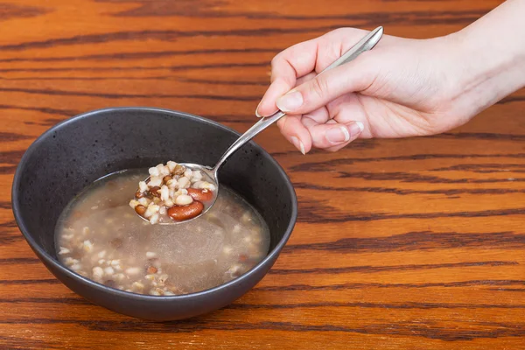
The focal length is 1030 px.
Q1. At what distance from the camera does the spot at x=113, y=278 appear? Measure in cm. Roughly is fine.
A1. 58

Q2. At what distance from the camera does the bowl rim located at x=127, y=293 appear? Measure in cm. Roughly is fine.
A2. 52

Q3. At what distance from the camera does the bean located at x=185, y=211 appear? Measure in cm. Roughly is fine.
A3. 61

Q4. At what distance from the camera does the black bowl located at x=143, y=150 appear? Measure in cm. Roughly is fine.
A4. 65

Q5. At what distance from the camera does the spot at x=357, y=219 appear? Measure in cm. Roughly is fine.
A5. 65

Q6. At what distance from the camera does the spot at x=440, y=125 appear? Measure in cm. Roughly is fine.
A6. 69

